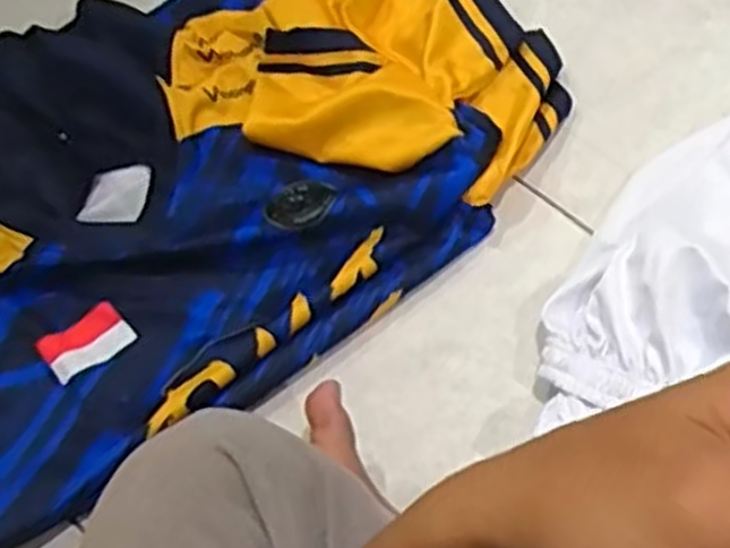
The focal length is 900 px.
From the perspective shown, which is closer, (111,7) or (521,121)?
(521,121)

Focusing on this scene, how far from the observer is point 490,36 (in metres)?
0.722

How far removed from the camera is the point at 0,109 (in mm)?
721

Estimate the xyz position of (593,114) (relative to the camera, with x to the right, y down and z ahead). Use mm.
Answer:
(190, -132, 719)

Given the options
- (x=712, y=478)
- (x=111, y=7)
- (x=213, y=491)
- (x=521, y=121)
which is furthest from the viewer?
(x=111, y=7)

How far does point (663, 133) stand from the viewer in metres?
0.702

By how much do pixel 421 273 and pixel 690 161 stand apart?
229 mm

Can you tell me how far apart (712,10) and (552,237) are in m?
0.263

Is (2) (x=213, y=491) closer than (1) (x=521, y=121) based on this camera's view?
Yes

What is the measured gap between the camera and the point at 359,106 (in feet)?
2.277

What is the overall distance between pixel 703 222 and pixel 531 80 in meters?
0.179

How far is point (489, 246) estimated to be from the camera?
2.252ft

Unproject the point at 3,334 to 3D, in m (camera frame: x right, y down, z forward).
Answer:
(-0.249, 0.041, 0.691)

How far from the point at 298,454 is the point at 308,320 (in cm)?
21.6

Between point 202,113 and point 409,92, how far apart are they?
0.520 ft

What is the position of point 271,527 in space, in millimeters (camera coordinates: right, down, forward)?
(-39, 113, 422)

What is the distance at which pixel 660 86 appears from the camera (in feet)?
2.355

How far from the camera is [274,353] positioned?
0.654 metres

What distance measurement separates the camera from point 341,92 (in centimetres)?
70.6

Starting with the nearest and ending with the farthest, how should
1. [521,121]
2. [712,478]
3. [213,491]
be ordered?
[712,478], [213,491], [521,121]

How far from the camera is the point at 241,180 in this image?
702 mm
